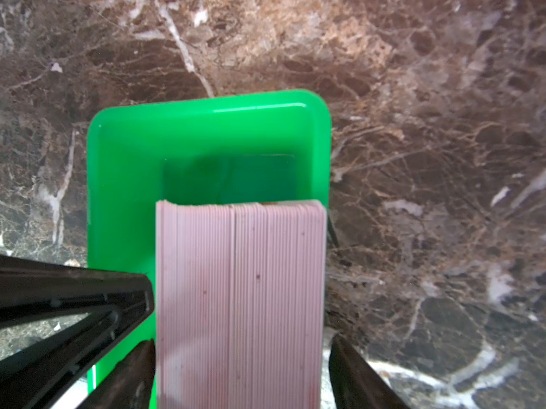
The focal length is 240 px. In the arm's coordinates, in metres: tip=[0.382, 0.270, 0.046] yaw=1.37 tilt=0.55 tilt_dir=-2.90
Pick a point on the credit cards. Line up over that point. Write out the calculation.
Credit cards: at (240, 310)
Going straight down, the gripper lands at: (241, 351)
Error right in the picture ≈ 0.005 m
Error up in the picture ≈ 0.022 m
Picture right, in the arm's axes = (cos(yaw), sin(yaw)) = (cos(1.37), sin(1.37)) = (0.199, 0.980)
Picture up, in the arm's axes = (-sin(yaw), cos(yaw)) = (-0.980, 0.199)
Move = error right × picture right + error up × picture up = 0.005 × (0.199, 0.980) + 0.022 × (-0.980, 0.199) = (-0.021, 0.009) m
Goal = tip + move = (0.382, 0.270) + (-0.021, 0.009) = (0.361, 0.279) m
Distance to move = √((-0.021)² + 0.009²) = 0.023 m
Lined up already (within 0.02 m)? 0.023 ≥ 0.02, so no
